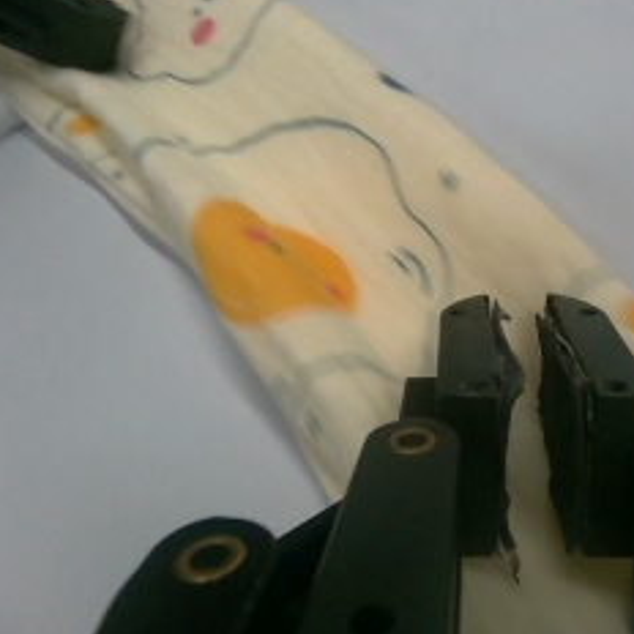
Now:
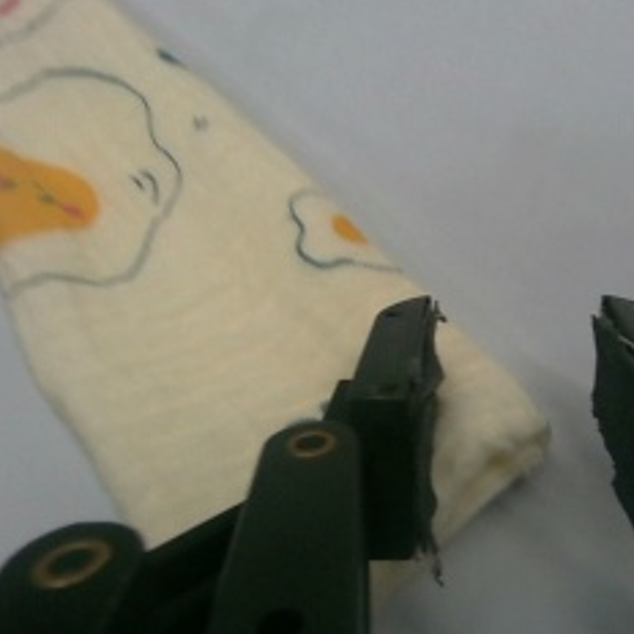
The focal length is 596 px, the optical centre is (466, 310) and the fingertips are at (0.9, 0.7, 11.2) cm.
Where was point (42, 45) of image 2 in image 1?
[254, 80]
